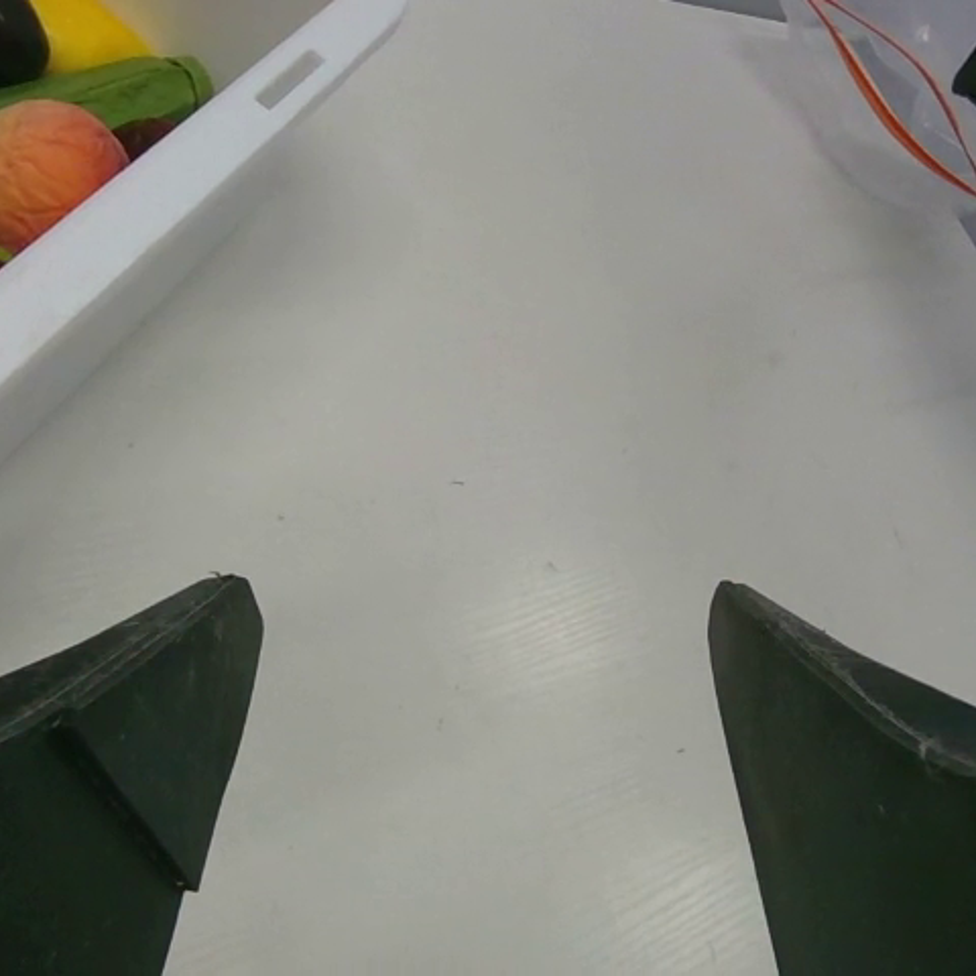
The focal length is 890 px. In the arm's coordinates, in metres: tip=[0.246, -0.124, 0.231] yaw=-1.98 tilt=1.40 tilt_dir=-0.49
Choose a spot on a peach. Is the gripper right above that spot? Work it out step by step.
Peach: at (37, 153)
Spot straight below the gripper: (240, 798)
Error right in the picture: about -0.112 m
Error up in the picture: about 0.177 m
Picture right, in the arm's axes = (cos(yaw), sin(yaw)) = (cos(-1.98), sin(-1.98)) = (-0.398, -0.917)
Picture up, in the arm's axes = (-sin(yaw), cos(yaw)) = (0.917, -0.398)
Move = error right * picture right + error up * picture up = -0.112 * (-0.398, -0.917) + 0.177 * (0.917, -0.398) = (0.207, 0.032) m
New position = tip + move = (0.246, -0.124) + (0.207, 0.032) = (0.453, -0.092) m
Length of the move = sqrt(0.207^2 + 0.032^2) = 0.209 m
Lined up (within 0.02 m)? 0.209 >= 0.02, so no
